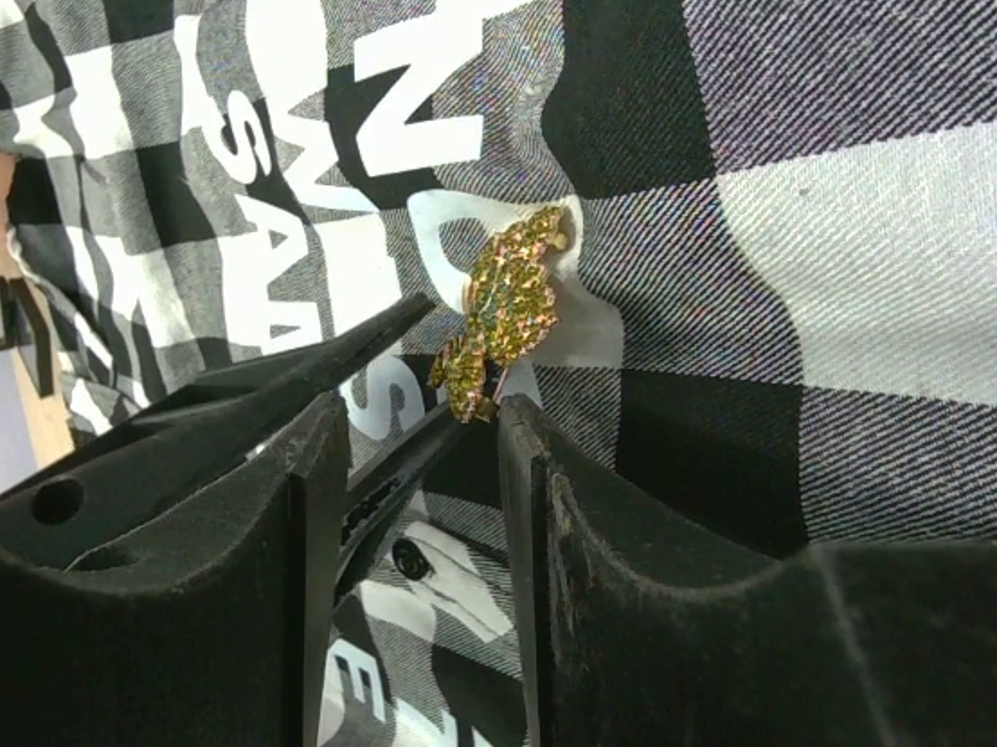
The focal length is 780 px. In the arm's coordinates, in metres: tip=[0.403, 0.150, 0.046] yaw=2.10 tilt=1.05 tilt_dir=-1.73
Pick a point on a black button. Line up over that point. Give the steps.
Black button: at (413, 566)
Going straight down, the gripper lands at: (470, 393)
Offset right in the picture ≈ -0.043 m
Offset up in the picture ≈ -0.071 m
Picture right, in the arm's axes = (cos(yaw), sin(yaw)) = (cos(2.10), sin(2.10)) = (-0.505, 0.863)
Picture up, in the arm's axes = (-sin(yaw), cos(yaw)) = (-0.863, -0.505)
Move = offset right × picture right + offset up × picture up = -0.043 × (-0.505, 0.863) + (-0.071) × (-0.863, -0.505) = (0.083, -0.001) m
Goal = tip + move = (0.403, 0.150) + (0.083, -0.001) = (0.486, 0.149) m
Length of the move = √(0.083² + (-0.001)²) = 0.083 m
Already lined up (within 0.02 m)? 0.083 ≥ 0.02, so no
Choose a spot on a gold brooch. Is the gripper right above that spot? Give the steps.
Gold brooch: at (508, 296)
Going straight down, the gripper lands at: (470, 393)
Offset right in the picture ≈ 0.003 m
Offset up in the picture ≈ 0.019 m
Picture right, in the arm's axes = (cos(yaw), sin(yaw)) = (cos(2.10), sin(2.10)) = (-0.505, 0.863)
Picture up, in the arm's axes = (-sin(yaw), cos(yaw)) = (-0.863, -0.505)
Move = offset right × picture right + offset up × picture up = 0.003 × (-0.505, 0.863) + 0.019 × (-0.863, -0.505) = (-0.018, -0.007) m
Goal = tip + move = (0.403, 0.150) + (-0.018, -0.007) = (0.385, 0.143) m
Length of the move = √((-0.018)² + (-0.007)²) = 0.019 m
Lined up (within 0.02 m)? 0.019 < 0.02, so yes
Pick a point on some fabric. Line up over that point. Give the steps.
Fabric: at (826, 85)
Going straight down, the gripper lands at: (470, 393)
Offset right in the picture ≈ 0.055 m
Offset up in the picture ≈ 0.059 m
Picture right, in the arm's axes = (cos(yaw), sin(yaw)) = (cos(2.10), sin(2.10)) = (-0.505, 0.863)
Picture up, in the arm's axes = (-sin(yaw), cos(yaw)) = (-0.863, -0.505)
Move = offset right × picture right + offset up × picture up = 0.055 × (-0.505, 0.863) + 0.059 × (-0.863, -0.505) = (-0.079, 0.018) m
Goal = tip + move = (0.403, 0.150) + (-0.079, 0.018) = (0.324, 0.168) m
Length of the move = √((-0.079)² + 0.018²) = 0.081 m
Already lined up (within 0.02 m)? 0.081 ≥ 0.02, so no
